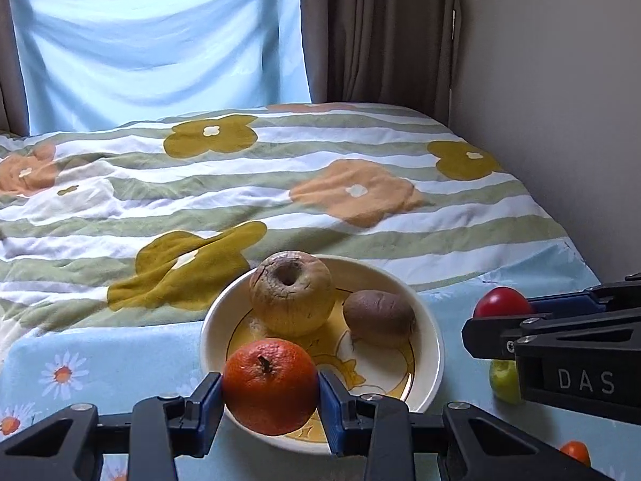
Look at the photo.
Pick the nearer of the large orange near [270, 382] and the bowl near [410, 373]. The large orange is closer to the camera.
